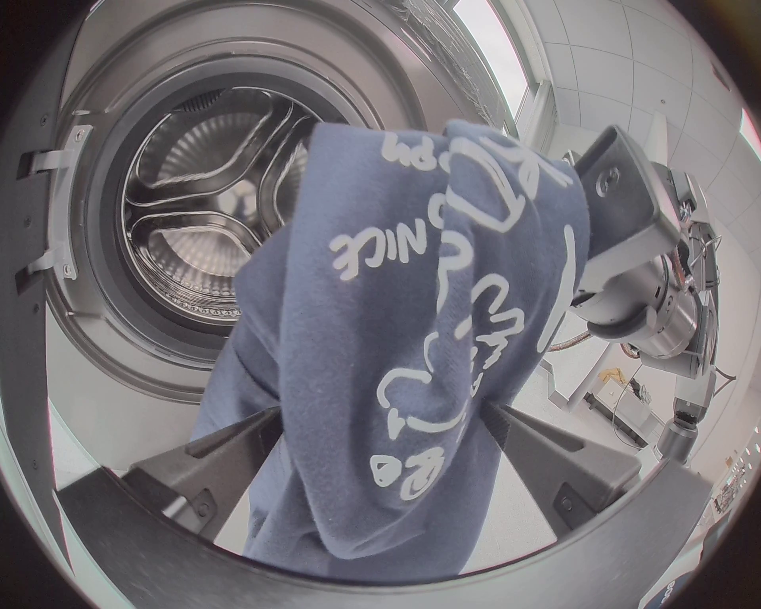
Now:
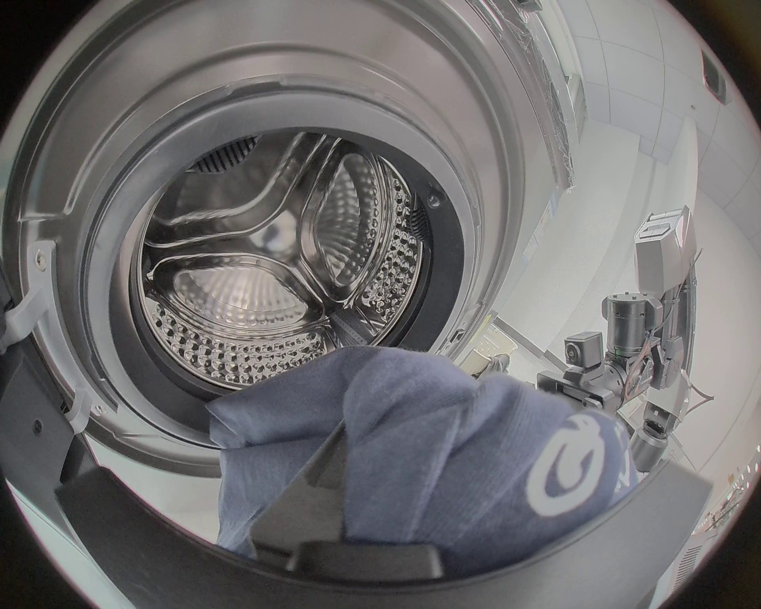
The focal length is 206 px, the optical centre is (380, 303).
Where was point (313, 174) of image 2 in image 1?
[272, 153]
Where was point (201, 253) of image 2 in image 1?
[175, 212]
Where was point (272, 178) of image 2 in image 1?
[240, 147]
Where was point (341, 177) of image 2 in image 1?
[296, 157]
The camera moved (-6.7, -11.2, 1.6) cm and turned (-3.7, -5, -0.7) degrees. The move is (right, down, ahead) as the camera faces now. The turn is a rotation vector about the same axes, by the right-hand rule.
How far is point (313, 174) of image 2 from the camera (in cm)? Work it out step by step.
In image 1: (272, 153)
Lens distortion: too large to triangulate
Depth ≈ 31.2 cm
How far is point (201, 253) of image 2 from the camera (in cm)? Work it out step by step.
In image 1: (175, 212)
Lens distortion: too large to triangulate
Depth ≈ 28.4 cm
